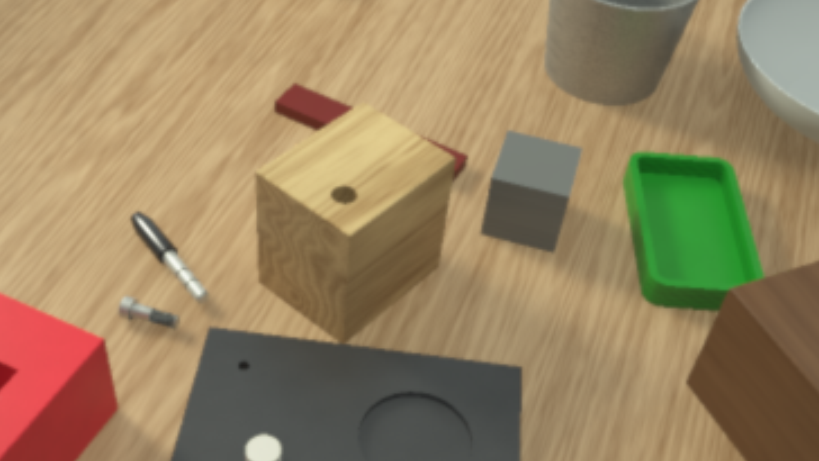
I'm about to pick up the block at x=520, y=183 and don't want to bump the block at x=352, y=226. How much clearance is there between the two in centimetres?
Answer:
2.9
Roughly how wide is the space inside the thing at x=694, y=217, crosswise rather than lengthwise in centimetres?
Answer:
4.3
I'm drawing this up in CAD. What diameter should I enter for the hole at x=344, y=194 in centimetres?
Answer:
1.0
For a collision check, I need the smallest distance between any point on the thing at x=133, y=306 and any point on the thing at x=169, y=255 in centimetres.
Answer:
1.1
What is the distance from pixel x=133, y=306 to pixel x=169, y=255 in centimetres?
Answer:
3.1
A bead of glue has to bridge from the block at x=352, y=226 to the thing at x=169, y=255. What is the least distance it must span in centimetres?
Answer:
2.3
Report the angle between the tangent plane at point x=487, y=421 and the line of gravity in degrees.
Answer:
90
